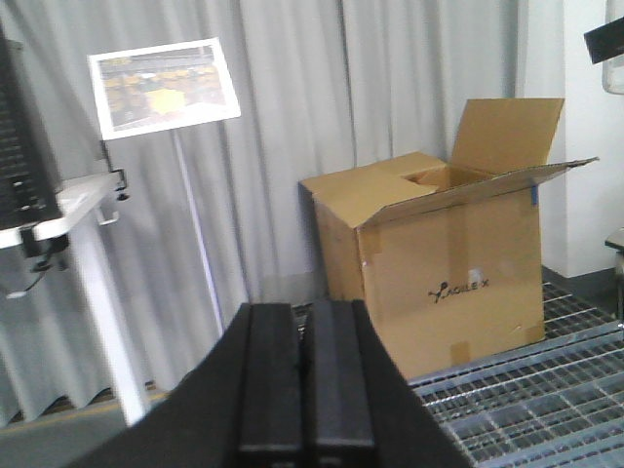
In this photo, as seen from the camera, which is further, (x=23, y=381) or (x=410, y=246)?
(x=23, y=381)

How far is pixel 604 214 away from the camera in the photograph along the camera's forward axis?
71.28 inches

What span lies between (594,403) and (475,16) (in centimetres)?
121.6

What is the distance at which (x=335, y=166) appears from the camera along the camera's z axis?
5.922ft

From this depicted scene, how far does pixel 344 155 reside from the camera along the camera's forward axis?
1.798 metres

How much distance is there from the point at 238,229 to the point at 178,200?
23.8cm

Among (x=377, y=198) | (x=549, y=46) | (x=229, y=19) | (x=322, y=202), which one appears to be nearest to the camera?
(x=377, y=198)

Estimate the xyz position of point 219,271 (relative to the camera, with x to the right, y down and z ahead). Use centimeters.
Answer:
(-28.5, 20.4, 167.9)

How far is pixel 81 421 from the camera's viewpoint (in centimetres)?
167.9

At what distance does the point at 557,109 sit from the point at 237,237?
3.491 feet

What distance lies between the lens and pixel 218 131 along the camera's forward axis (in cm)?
162.1

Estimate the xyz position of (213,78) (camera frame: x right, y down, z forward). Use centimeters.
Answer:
(-20.3, -30.7, 110.7)

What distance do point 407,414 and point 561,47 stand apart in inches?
74.22

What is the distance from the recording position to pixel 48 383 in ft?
5.626

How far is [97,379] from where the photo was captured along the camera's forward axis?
174.3cm

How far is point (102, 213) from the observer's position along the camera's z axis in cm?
122.5

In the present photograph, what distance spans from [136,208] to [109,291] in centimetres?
47.6

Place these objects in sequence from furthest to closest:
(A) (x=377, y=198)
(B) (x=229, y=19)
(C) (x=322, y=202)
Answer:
(B) (x=229, y=19), (C) (x=322, y=202), (A) (x=377, y=198)

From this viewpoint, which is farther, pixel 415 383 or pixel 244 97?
pixel 244 97

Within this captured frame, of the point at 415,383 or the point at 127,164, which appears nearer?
the point at 415,383

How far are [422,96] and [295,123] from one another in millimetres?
472

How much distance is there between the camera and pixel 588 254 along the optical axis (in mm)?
1852

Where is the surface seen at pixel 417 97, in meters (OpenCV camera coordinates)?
(0.420, -0.421, 1.762)
